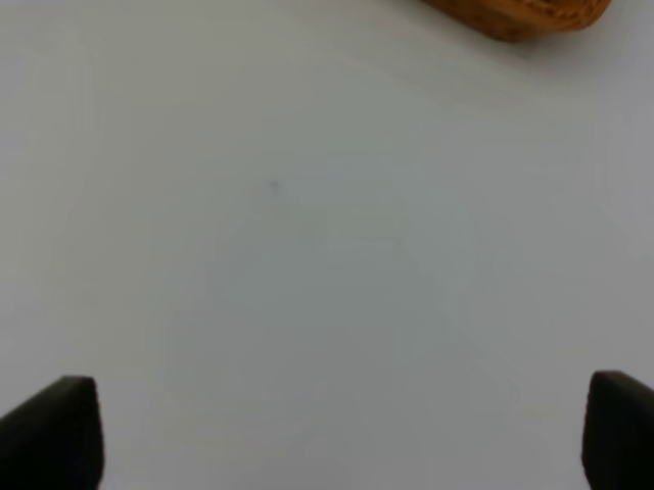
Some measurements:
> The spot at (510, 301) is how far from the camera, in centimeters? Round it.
The camera sees the spot at (510, 301) at a depth of 40 centimeters.
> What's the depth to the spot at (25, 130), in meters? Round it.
The range from the camera to the spot at (25, 130) is 0.40 meters.
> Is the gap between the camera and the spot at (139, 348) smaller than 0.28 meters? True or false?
false
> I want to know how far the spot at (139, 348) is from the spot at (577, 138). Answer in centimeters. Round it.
The spot at (139, 348) and the spot at (577, 138) are 33 centimeters apart.
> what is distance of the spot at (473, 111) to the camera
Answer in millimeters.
Along the camera's viewing axis, the spot at (473, 111) is 437 millimeters out.
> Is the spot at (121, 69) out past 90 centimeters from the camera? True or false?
false
